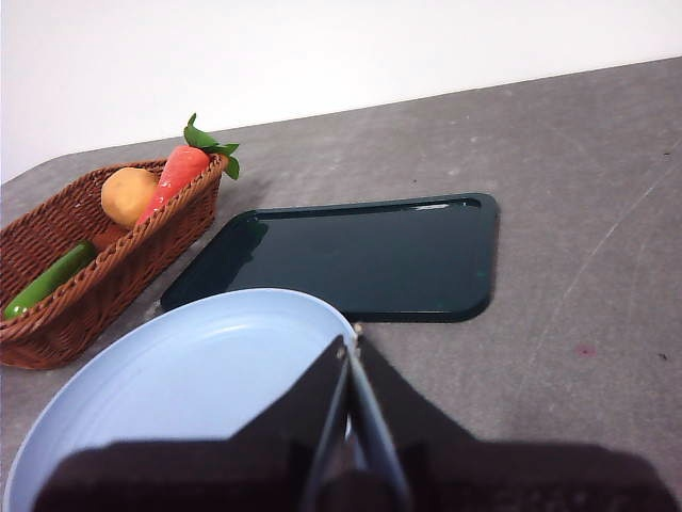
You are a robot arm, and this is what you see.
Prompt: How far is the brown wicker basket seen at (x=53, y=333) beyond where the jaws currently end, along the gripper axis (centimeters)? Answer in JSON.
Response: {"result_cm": 18.2}

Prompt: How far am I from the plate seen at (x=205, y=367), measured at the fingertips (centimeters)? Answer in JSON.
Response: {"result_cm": 21.7}

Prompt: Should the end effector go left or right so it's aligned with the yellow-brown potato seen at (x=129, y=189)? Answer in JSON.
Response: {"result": "left"}

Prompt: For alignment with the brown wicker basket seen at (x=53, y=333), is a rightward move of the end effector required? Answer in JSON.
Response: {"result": false}

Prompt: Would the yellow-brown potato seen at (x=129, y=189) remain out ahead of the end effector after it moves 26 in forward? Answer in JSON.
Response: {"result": false}

